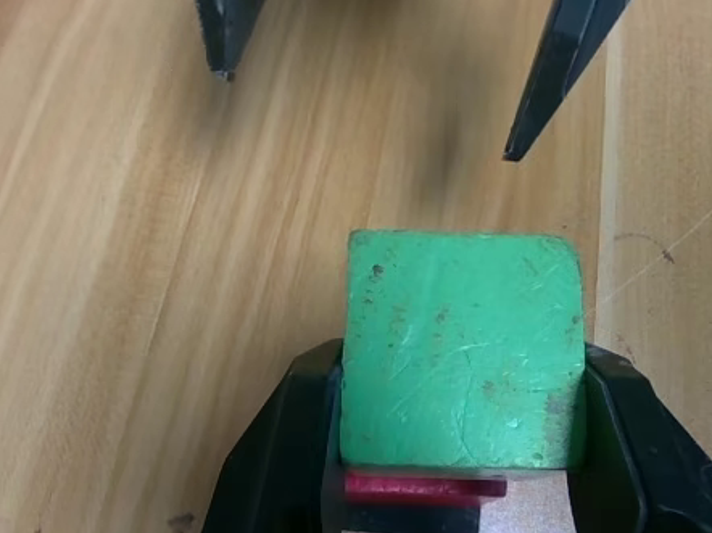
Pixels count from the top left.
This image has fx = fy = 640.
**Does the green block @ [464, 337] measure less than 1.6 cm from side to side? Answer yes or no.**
no

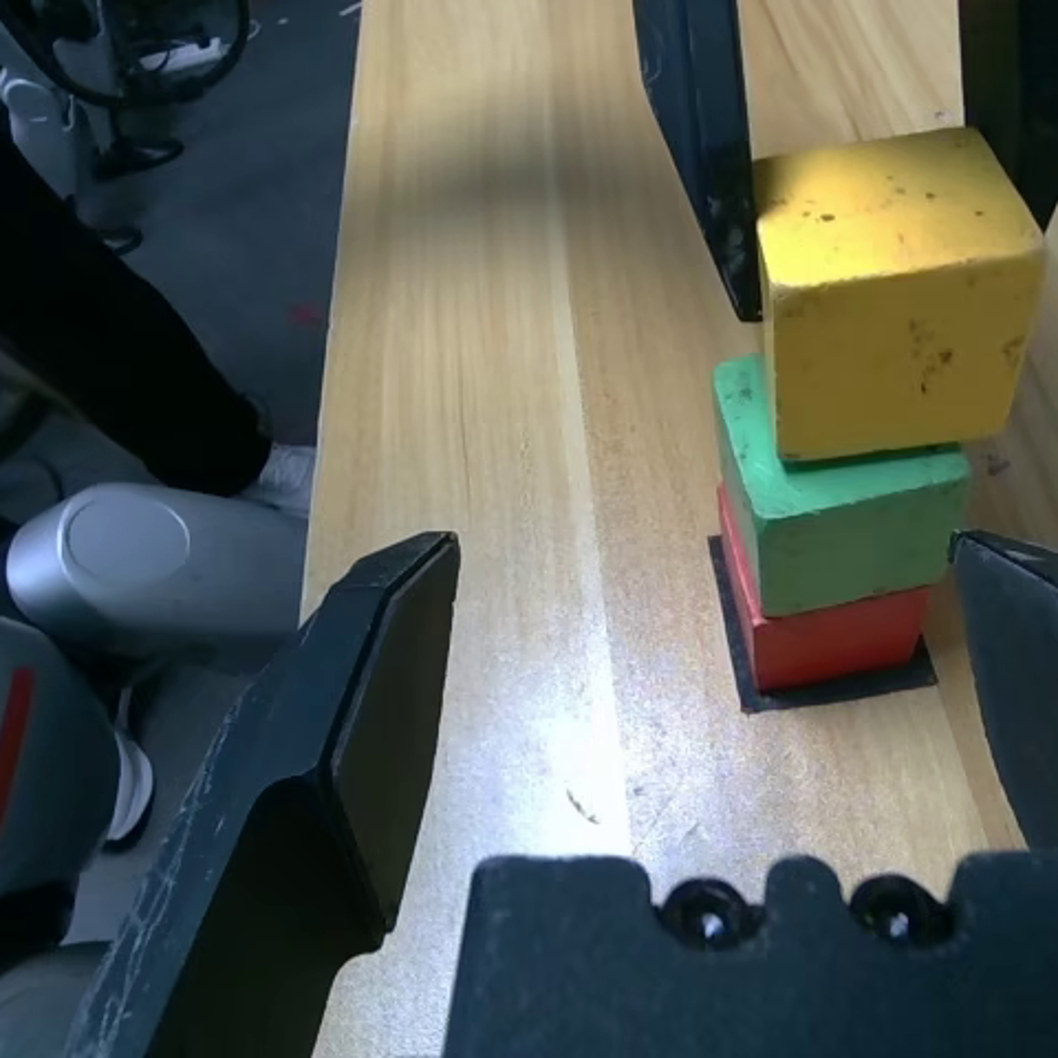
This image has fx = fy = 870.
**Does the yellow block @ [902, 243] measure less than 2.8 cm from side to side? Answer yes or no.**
no

